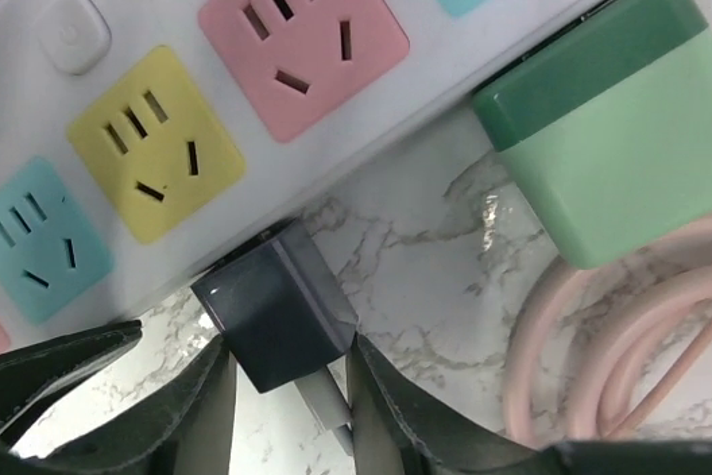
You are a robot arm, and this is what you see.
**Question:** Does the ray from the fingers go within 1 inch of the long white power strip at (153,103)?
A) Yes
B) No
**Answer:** B

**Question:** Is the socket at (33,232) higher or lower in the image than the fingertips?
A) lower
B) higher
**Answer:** B

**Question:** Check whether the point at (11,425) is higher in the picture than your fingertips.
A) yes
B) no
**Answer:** B

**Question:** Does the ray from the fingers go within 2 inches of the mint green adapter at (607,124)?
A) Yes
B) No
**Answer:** B

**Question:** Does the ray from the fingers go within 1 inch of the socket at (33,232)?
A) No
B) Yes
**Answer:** A

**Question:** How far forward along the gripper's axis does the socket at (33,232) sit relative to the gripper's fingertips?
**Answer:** 14 millimeters

